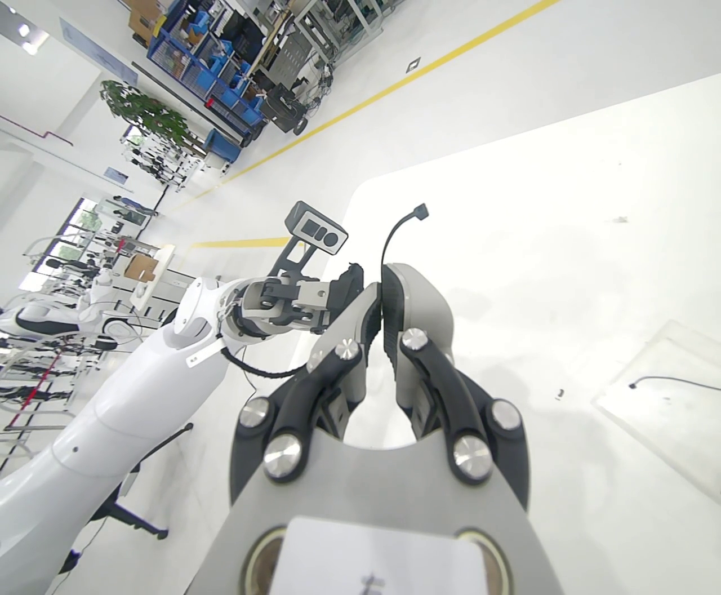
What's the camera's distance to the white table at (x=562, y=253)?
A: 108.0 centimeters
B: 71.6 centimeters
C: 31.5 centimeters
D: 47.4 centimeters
C
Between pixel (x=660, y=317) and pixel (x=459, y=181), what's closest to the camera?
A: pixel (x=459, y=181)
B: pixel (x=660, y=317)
B
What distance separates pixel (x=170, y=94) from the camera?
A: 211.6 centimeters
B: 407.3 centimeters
B
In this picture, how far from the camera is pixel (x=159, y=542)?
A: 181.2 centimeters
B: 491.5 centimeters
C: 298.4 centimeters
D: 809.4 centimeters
A
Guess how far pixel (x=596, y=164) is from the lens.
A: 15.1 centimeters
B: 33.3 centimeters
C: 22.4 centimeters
B
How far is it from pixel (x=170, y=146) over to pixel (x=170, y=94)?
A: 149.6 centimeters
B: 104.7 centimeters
B
